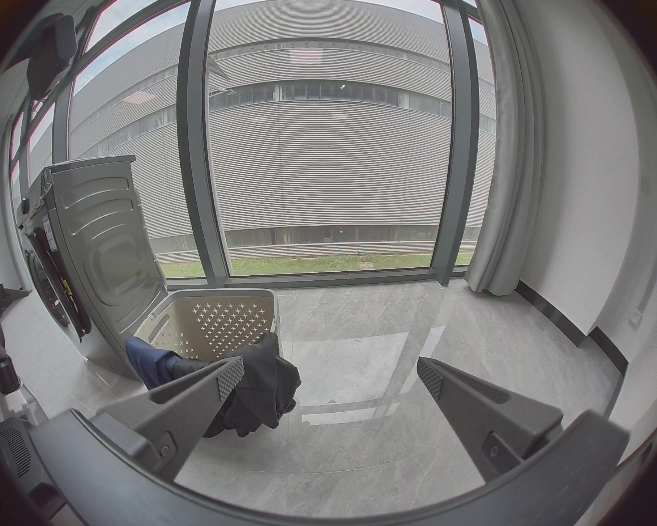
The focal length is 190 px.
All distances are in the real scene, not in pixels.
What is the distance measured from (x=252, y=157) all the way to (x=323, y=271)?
2.596 ft

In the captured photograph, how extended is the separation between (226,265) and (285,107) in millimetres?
984

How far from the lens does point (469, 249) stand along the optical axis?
1193 millimetres

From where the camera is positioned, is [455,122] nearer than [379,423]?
No

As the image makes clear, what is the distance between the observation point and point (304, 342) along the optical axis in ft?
2.536

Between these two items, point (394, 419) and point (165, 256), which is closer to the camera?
point (394, 419)

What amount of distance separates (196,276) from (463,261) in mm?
1923

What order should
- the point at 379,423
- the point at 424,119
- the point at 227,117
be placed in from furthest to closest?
the point at 424,119 → the point at 227,117 → the point at 379,423

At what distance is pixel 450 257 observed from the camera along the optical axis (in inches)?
42.47

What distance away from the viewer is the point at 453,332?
79.0cm

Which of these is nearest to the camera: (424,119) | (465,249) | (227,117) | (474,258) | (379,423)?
(379,423)

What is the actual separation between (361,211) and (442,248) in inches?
23.81

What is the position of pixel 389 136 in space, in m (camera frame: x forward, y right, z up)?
(0.888, 0.336, 0.690)

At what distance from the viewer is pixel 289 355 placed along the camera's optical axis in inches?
28.09

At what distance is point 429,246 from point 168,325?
1454 millimetres

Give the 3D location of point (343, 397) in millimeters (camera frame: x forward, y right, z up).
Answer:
(554, 52, -456)

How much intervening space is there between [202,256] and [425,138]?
1.435 m

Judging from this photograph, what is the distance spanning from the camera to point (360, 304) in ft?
3.328

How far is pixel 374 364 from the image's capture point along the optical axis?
67.1cm

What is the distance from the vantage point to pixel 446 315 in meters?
0.901

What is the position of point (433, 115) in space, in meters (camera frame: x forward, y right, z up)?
(0.835, 0.615, 0.860)

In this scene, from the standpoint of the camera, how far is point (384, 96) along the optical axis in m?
0.782
